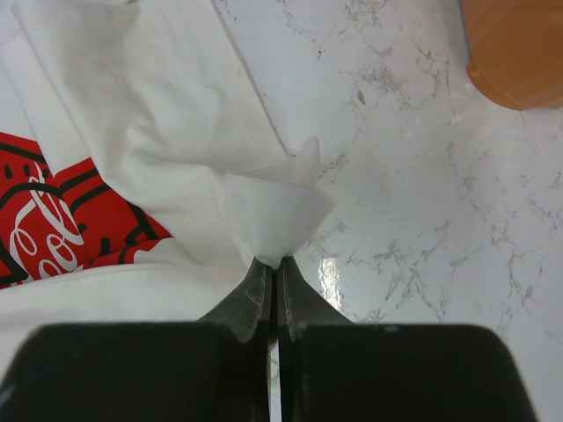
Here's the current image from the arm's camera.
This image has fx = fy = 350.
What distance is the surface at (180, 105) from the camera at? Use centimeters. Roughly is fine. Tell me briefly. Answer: In camera coordinates, the surface at (180, 105) has a depth of 32 centimeters.
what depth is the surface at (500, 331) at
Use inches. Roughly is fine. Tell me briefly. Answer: The surface at (500, 331) has a depth from the camera of 12 inches.
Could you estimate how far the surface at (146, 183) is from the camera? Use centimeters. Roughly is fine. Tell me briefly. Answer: The depth of the surface at (146, 183) is 31 centimeters.
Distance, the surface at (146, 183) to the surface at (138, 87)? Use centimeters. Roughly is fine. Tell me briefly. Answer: A string stretched from the surface at (146, 183) to the surface at (138, 87) would measure 9 centimeters.
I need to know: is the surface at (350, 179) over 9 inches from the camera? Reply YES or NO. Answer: YES.
